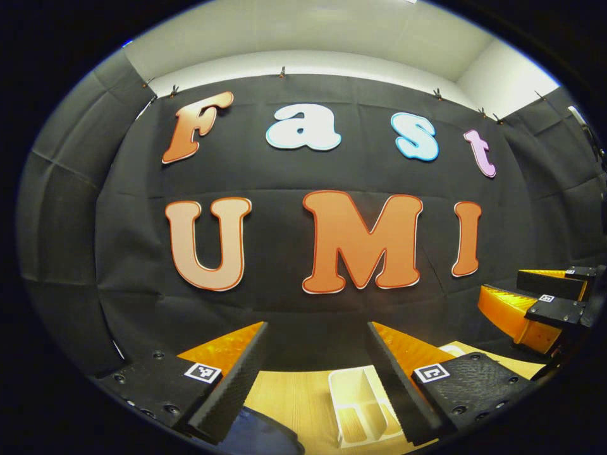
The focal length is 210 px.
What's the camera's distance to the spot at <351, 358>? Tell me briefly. The distance from the camera to the spot at <351, 358> is 52.0 cm.
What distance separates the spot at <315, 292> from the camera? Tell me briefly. Relative to the camera, the spot at <315, 292> sits at a depth of 51.9 cm.
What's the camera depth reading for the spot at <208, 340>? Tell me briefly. Along the camera's viewing axis, the spot at <208, 340> is 53.9 cm out.
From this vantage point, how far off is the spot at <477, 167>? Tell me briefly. The camera is separated from the spot at <477, 167> by 55.5 cm.
